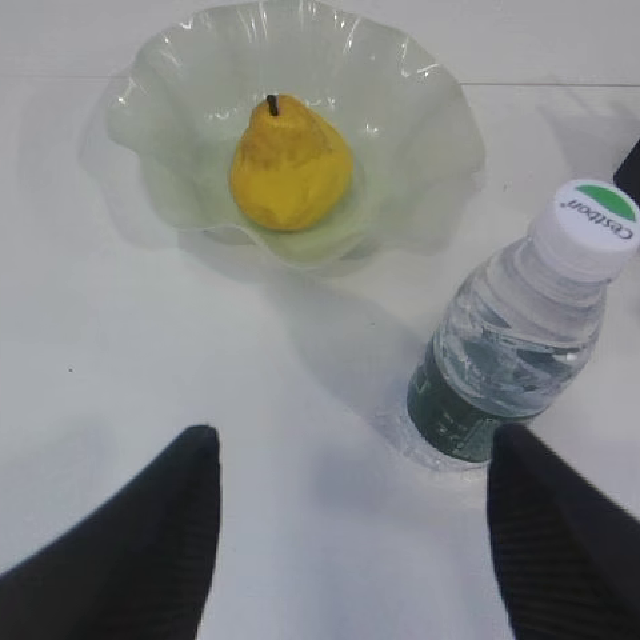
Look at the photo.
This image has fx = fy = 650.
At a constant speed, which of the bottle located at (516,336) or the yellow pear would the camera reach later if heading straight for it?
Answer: The yellow pear.
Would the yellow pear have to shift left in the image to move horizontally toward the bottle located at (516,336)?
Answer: No.
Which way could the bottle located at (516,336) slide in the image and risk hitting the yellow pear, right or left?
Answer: Left.
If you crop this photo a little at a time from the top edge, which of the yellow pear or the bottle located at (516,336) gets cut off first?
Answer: The yellow pear.
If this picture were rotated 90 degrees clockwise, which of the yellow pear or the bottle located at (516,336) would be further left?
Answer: The bottle.
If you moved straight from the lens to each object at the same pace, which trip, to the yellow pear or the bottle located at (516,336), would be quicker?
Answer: The bottle.
